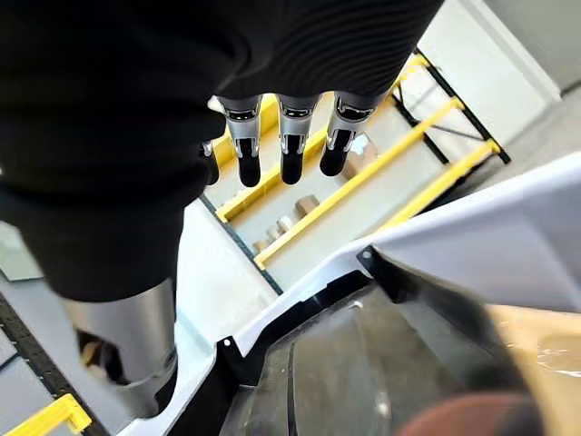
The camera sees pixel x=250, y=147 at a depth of 182 mm.
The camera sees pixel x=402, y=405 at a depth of 89 mm.
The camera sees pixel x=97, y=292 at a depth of 63 mm.
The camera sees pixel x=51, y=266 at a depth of 58 mm.
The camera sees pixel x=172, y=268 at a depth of 71 mm.
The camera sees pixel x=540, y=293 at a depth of 150 mm.
